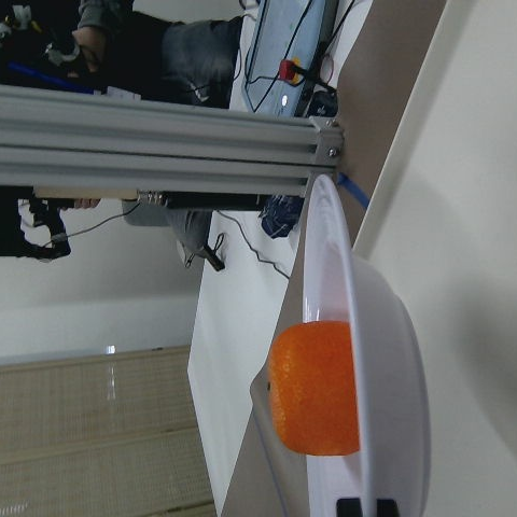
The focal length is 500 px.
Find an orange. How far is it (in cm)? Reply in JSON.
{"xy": [310, 354], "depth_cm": 20.2}
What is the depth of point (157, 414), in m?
2.058
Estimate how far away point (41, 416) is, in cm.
193.3
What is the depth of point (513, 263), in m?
0.268
